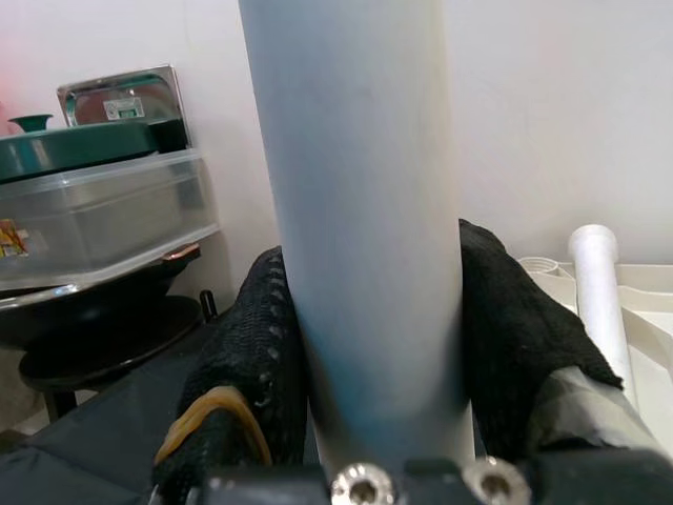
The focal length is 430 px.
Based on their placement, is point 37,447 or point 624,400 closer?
point 624,400

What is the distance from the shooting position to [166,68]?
708 millimetres

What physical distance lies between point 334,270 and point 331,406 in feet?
0.09

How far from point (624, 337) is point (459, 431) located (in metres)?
0.39

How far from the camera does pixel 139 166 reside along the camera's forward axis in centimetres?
61.9

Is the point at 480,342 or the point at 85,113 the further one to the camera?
the point at 85,113

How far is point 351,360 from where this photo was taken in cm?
6.9

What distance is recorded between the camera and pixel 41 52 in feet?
2.58

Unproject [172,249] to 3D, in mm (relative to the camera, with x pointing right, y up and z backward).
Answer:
(-246, 0, -635)

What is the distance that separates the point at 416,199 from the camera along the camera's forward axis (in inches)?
2.43

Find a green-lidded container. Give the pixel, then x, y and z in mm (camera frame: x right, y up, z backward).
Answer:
(95,200), at (-315, 65, -549)

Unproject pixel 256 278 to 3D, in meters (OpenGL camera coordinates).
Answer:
(-0.014, -0.005, -0.075)

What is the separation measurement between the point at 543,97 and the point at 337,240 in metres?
0.55

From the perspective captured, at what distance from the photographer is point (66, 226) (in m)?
0.53

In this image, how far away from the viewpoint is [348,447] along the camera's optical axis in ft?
0.25

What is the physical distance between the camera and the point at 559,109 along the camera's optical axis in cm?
50.7

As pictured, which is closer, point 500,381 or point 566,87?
point 500,381

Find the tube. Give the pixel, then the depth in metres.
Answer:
[358,209], 0.061 metres
